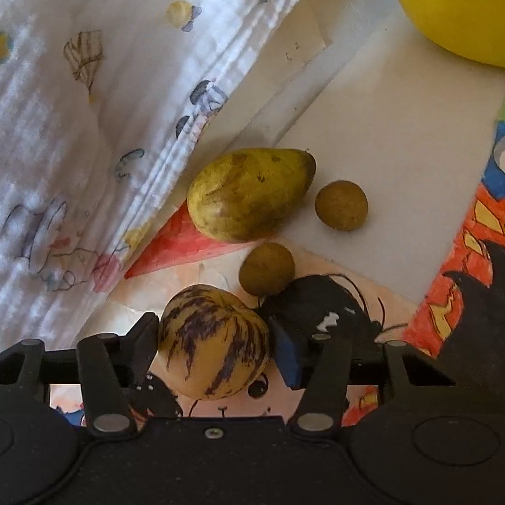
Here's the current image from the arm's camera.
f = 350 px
For the cloth at (33, 77), the stationary target, which direction must the striped melon-like fruit at (214, 343) be moved horizontally in the image?
a: left b: right
Answer: a
Moving the small brown round fruit at (268, 268) toward the cloth at (33, 77): is that a move to the left or to the right in this view?
a: right b: left
Answer: b
To put the striped melon-like fruit at (214, 343) at the cloth at (33, 77), which way in the frame must it move? Pick up or down.
a: down b: up
Answer: b
With the gripper camera view in mind, would the small brown round fruit at (268, 268) be narrower than 7 cm?
a: No b: Yes
Answer: b
Does sliding the striped melon-like fruit at (214, 343) across to the small brown round fruit at (268, 268) bring it closer to the camera or take it farther from the camera?
a: farther b: closer
Answer: a
